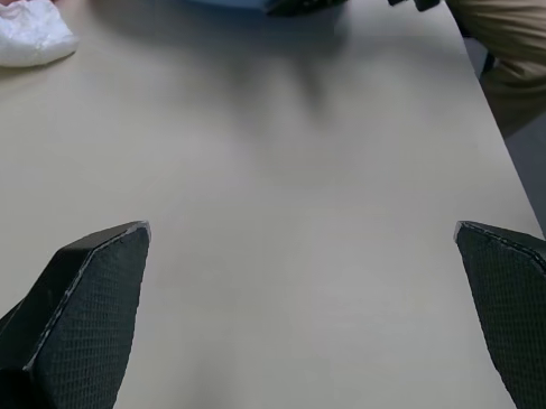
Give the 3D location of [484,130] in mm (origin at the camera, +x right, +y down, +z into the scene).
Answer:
(127, -45, 266)

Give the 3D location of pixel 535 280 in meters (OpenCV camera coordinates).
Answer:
(0.043, 0.013, 0.073)

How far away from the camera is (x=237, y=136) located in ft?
0.808

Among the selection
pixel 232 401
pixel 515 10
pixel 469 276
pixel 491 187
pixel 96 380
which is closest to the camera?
pixel 96 380

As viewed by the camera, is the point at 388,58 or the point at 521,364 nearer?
the point at 521,364

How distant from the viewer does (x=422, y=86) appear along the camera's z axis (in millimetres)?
283

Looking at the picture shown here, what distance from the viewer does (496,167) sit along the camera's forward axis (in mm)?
248

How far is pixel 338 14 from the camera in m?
0.321

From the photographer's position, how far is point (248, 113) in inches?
10.13

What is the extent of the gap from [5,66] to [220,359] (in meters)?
0.227

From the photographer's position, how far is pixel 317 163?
23.9cm

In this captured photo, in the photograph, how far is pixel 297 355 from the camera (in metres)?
0.177

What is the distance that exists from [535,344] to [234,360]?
0.121 metres

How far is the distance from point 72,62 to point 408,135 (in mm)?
212

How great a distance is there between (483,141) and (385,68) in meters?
0.078

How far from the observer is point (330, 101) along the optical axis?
0.268 meters

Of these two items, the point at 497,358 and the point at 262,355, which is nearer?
the point at 497,358

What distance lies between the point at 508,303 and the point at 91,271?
7.4cm

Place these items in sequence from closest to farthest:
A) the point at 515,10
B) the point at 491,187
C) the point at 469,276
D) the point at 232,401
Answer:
the point at 469,276
the point at 232,401
the point at 491,187
the point at 515,10

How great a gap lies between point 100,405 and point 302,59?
25.5cm

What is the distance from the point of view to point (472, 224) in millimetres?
100

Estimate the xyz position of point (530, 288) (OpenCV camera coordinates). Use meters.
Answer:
(0.043, 0.014, 0.074)
